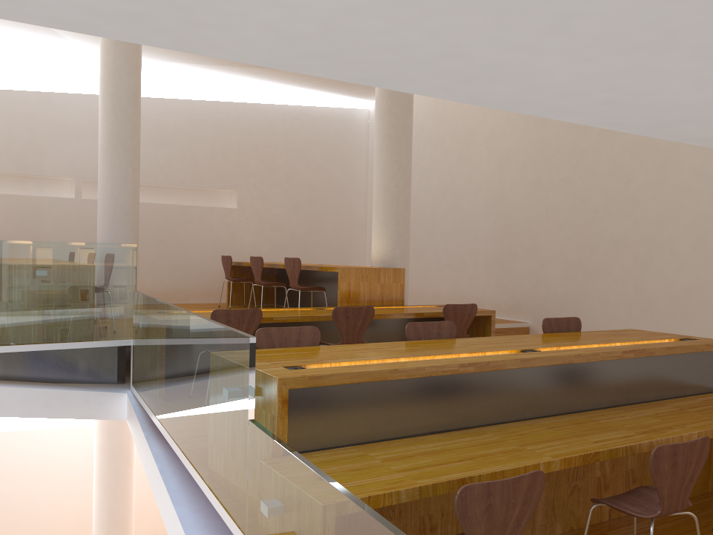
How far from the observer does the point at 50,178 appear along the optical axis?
855 cm

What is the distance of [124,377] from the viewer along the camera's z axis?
556cm

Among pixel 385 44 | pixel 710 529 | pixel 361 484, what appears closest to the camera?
pixel 385 44

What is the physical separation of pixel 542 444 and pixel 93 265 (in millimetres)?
3770

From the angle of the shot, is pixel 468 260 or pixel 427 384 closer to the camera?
pixel 427 384

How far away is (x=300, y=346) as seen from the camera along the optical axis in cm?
362

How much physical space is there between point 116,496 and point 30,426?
2.16 m

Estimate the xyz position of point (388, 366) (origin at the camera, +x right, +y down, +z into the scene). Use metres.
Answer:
(0.14, 0.44, 2.92)

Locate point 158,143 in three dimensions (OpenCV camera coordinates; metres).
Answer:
(-2.71, -1.69, 9.02)

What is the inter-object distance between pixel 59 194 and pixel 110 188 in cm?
210

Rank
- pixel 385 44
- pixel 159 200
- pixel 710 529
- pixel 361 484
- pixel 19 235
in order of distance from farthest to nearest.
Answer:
pixel 159 200 → pixel 19 235 → pixel 710 529 → pixel 361 484 → pixel 385 44

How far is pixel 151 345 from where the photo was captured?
4522 mm

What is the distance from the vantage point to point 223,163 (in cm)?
951

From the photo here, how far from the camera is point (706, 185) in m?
5.84

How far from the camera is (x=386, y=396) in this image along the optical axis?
286 centimetres

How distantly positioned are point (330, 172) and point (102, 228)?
4.26m

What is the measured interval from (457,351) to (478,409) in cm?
40

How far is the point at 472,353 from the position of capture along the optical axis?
11.1ft

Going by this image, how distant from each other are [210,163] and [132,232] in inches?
102

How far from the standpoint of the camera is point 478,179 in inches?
332

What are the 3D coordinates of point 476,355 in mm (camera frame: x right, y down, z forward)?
(624, 455, 3412)

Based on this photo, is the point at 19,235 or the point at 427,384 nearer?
the point at 427,384
